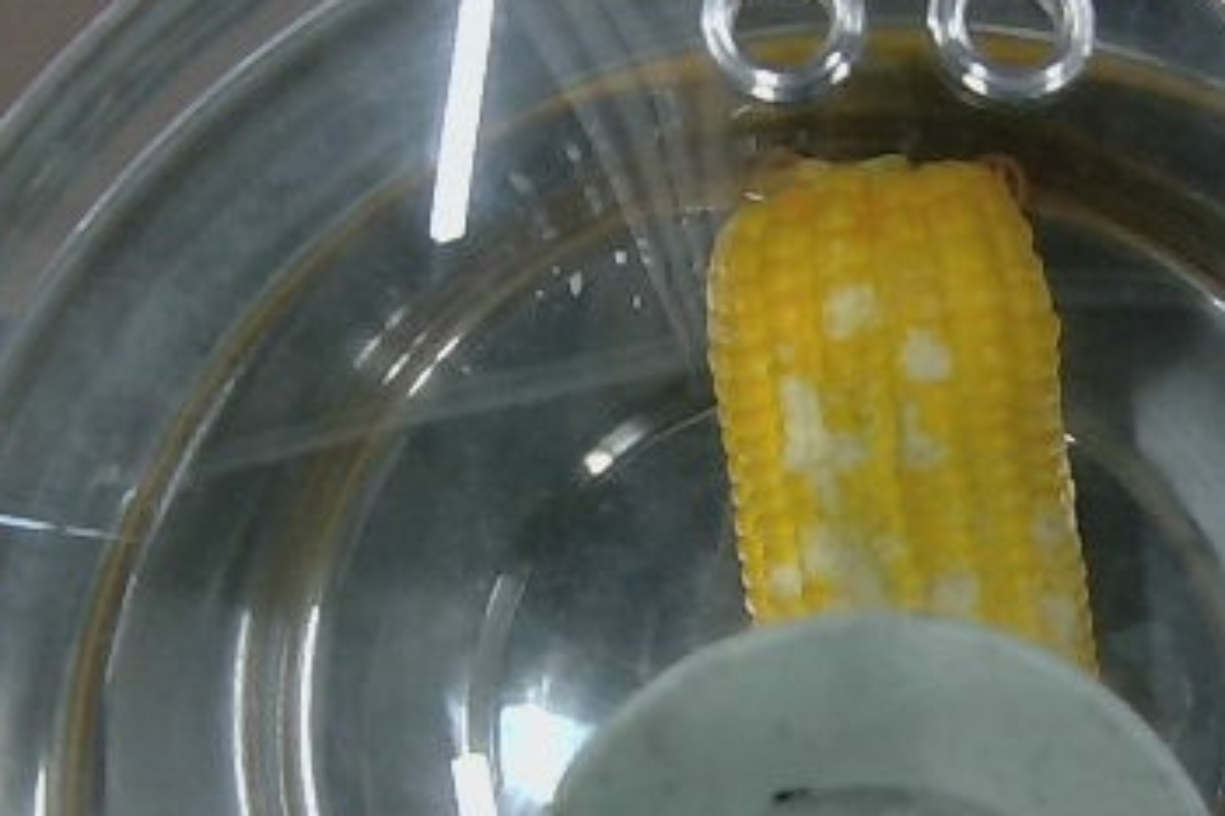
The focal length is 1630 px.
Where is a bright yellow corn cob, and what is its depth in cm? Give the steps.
Position in the image: (883, 323)
Opposite edges: (727, 441), (1057, 403)
Span in the image = √((1057 − 727)² + (441 − 403)²) = 332 px
Real span ≈ 4.8 cm
Distance from the camera = focal length × real span / span in the image = 1630 × 4.8 / 332 = 23.6 cm
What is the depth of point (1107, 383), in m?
0.268
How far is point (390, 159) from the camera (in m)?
0.198
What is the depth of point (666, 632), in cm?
28.2
